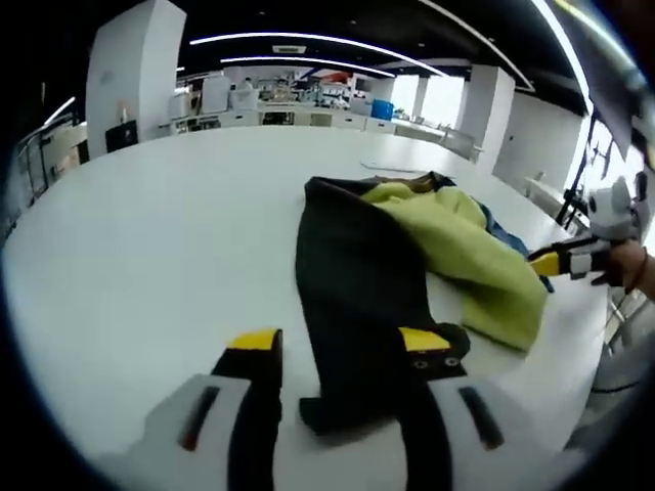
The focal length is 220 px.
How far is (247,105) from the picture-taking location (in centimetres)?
175.8

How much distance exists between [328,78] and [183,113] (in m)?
5.275

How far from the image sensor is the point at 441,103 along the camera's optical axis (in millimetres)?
4397

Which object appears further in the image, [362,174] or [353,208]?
[362,174]

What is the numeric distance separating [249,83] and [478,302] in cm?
679.0

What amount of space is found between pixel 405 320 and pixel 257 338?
0.334 feet

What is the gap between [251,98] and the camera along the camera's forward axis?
5.664 ft

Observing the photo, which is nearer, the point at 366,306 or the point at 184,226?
the point at 366,306

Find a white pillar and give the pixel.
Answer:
[129,77]

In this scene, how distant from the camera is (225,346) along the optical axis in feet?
0.395

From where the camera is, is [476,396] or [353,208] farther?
[353,208]

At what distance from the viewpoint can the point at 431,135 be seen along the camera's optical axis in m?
2.643

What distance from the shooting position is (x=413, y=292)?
0.550 feet

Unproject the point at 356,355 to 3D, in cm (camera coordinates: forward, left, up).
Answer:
(12.2, -1.3, -7.2)

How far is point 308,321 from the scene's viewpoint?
0.483 feet

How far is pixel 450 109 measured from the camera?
13.697 ft

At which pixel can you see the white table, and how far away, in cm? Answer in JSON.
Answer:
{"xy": [164, 236], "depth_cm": 19.3}

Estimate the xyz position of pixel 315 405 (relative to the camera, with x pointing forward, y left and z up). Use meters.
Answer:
(0.094, 0.011, -0.091)

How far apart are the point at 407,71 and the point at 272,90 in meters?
4.215
